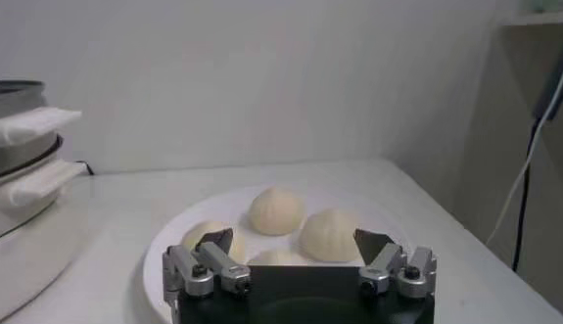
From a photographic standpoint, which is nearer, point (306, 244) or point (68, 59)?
point (306, 244)

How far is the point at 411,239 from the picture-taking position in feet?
1.506

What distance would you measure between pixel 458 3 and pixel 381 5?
0.471 ft

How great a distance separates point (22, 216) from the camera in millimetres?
316

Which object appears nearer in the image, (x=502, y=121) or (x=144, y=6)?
(x=144, y=6)

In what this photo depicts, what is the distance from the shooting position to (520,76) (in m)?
0.645

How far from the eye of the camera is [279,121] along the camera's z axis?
654mm

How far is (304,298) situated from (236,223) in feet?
1.121

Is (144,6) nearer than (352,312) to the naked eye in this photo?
No

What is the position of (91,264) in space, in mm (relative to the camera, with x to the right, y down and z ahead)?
(-241, 130, 403)

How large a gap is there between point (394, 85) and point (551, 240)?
53.2 cm

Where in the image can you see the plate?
(156, 261)

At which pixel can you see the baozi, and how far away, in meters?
[276,210], 0.436 meters

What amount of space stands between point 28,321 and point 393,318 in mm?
374

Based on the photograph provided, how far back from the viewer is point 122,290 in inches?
14.30

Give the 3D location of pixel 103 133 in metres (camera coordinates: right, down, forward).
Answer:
(-0.361, -0.057, 0.645)

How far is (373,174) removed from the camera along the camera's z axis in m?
0.654

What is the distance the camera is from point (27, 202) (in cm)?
29.7

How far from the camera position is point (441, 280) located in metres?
0.379
